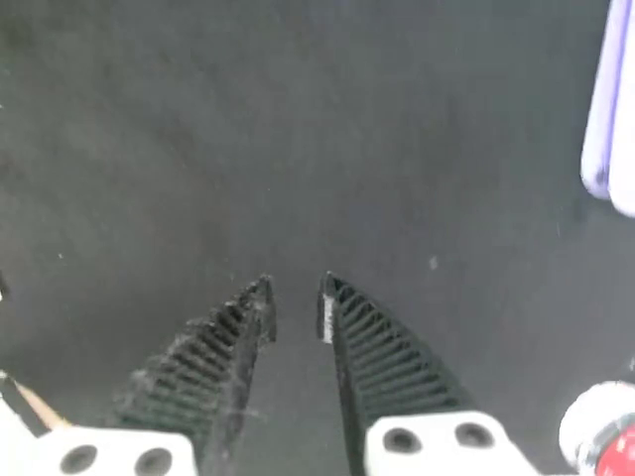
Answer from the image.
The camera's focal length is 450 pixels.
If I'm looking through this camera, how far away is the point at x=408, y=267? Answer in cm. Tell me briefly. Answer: The point at x=408, y=267 lies at roughly 24.3 cm from the camera.
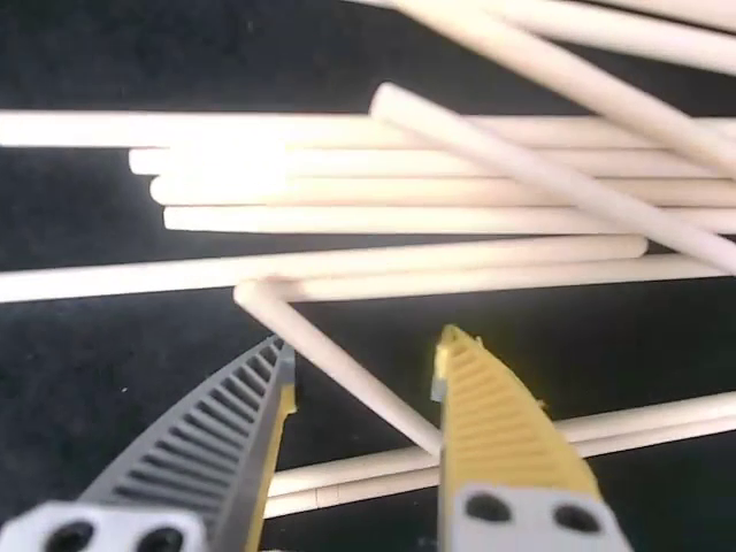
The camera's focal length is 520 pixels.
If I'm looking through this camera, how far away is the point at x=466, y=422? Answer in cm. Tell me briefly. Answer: The point at x=466, y=422 lies at roughly 9.6 cm from the camera.
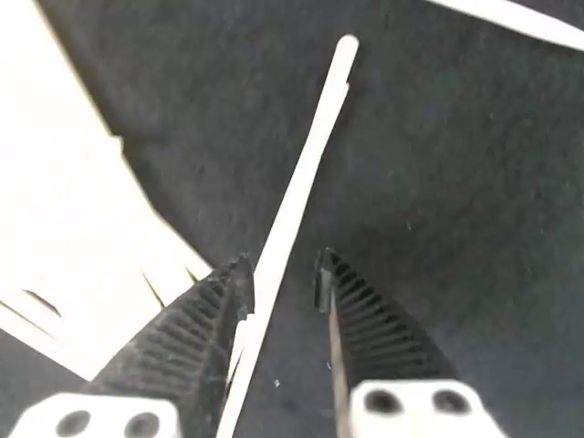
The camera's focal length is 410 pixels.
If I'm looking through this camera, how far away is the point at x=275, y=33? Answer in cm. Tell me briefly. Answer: The point at x=275, y=33 lies at roughly 12.5 cm from the camera.
